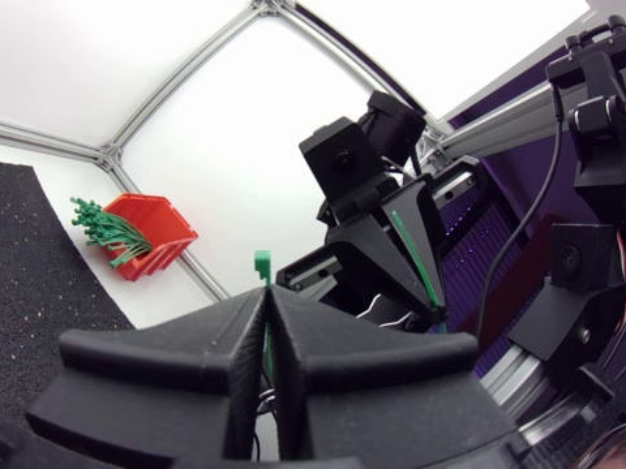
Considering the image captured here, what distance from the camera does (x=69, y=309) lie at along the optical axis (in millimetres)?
316

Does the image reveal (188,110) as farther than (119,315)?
Yes

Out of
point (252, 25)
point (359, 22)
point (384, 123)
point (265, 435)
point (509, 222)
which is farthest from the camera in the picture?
point (509, 222)

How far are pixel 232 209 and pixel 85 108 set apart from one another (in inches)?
20.11

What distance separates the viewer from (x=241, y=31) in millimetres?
761

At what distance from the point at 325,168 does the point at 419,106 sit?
29.08 inches

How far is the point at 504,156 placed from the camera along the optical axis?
226.2 centimetres

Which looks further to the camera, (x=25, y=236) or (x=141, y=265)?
(x=141, y=265)

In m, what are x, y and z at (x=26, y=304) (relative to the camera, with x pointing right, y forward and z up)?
(-0.368, 0.244, -0.105)

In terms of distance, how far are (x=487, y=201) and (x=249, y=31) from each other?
2.593 meters

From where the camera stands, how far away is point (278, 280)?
0.673ft

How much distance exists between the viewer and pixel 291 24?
76.6cm

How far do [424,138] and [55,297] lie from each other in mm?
920

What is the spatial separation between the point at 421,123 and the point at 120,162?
89.6cm

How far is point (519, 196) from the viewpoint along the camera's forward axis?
2.371m

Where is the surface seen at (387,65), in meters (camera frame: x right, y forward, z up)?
(0.223, 0.700, 0.453)

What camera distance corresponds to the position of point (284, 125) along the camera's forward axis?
2.599 ft

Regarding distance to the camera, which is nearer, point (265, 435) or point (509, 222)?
point (265, 435)

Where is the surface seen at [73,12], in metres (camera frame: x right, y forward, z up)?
(-0.449, 0.304, 0.435)

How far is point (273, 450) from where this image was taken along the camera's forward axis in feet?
1.509

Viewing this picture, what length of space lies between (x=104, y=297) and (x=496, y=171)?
9.721 ft

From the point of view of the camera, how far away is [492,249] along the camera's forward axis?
2579 mm

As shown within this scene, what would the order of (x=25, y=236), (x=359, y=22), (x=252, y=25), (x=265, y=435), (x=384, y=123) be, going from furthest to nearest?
(x=252, y=25), (x=359, y=22), (x=265, y=435), (x=25, y=236), (x=384, y=123)
